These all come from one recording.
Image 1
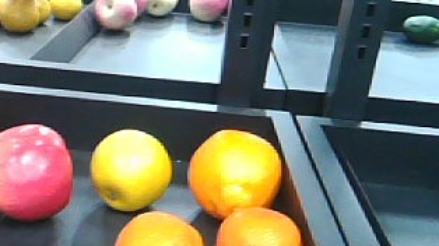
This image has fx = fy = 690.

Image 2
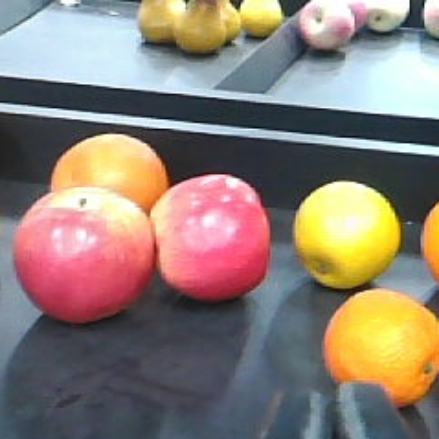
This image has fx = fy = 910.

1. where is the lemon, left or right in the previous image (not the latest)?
Left
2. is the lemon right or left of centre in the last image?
Right
